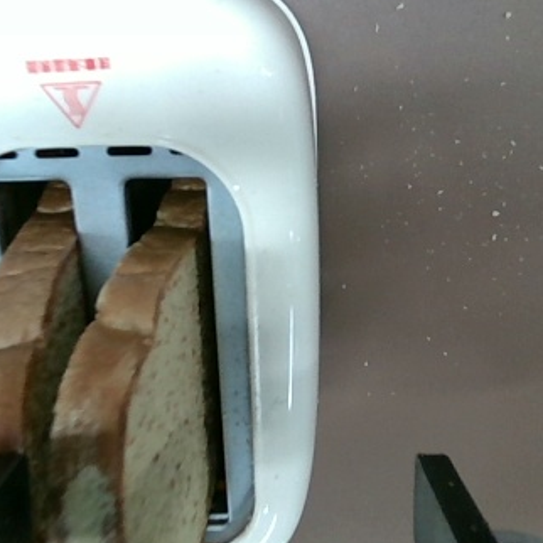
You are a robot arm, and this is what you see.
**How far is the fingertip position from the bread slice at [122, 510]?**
roughly 2.9 cm

